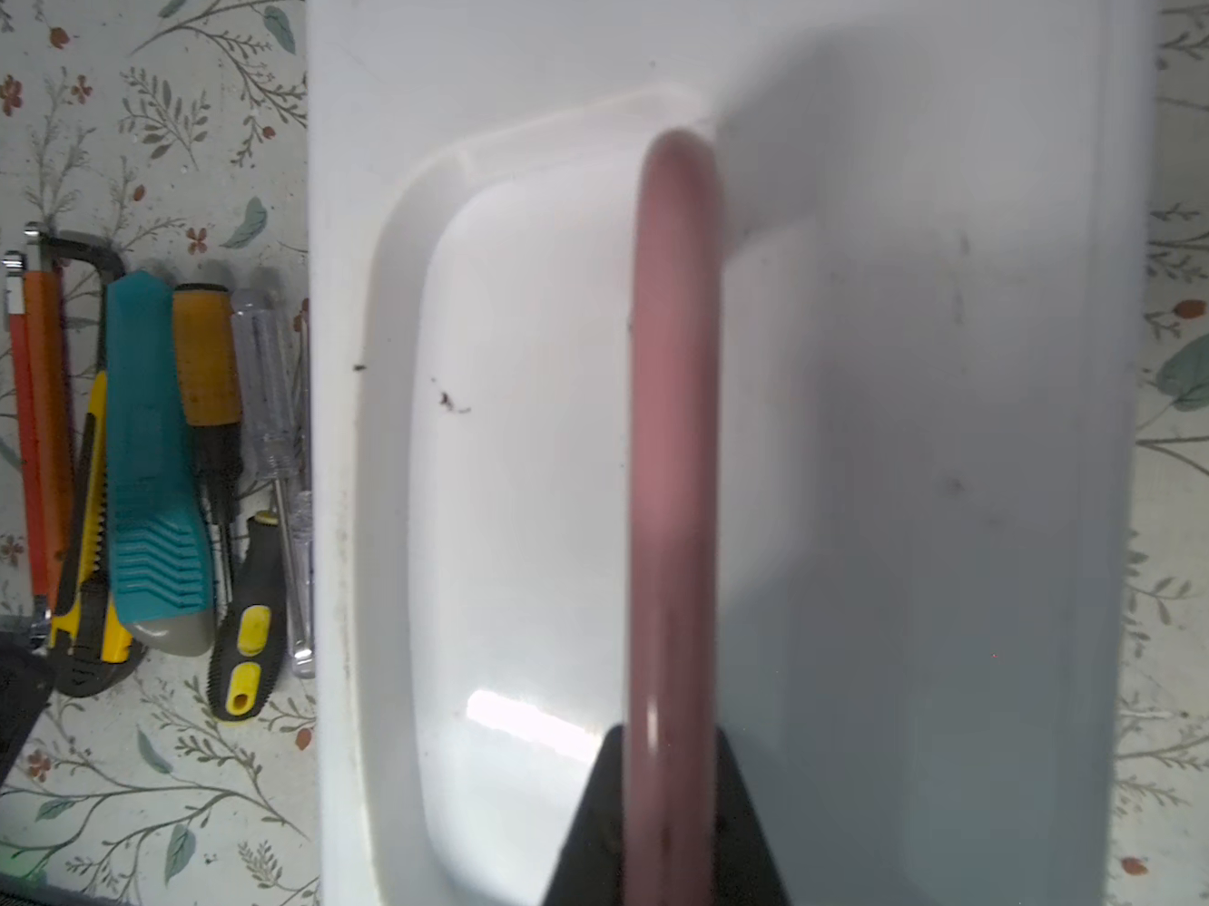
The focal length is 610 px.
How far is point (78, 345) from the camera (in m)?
0.294
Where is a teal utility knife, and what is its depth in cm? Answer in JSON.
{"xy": [158, 540], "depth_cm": 26.5}
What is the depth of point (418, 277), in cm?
10.9
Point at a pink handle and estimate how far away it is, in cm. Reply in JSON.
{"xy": [654, 903], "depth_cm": 5.9}
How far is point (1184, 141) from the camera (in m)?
0.186
